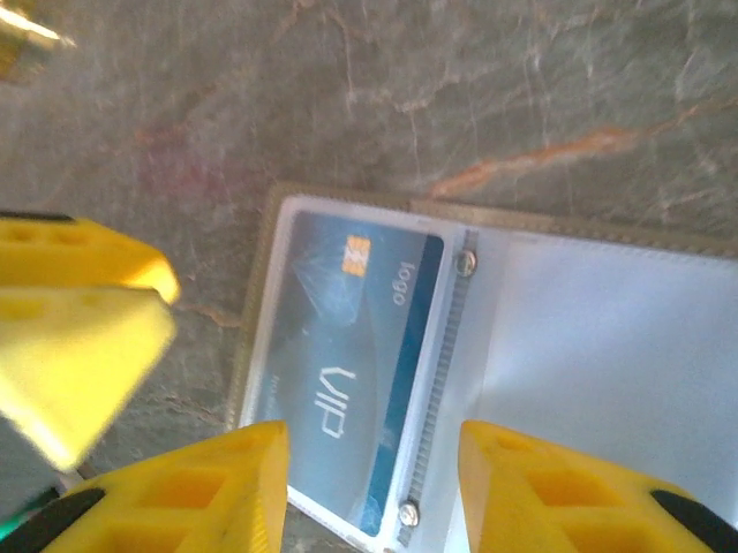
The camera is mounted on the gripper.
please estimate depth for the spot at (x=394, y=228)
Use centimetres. 13.6
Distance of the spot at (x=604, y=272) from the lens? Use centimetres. 10.4
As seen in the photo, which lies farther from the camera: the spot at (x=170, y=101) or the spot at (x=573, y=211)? spot at (x=170, y=101)
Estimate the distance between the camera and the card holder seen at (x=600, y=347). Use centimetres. 10.2
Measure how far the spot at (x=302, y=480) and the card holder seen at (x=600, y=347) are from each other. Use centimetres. 10.0
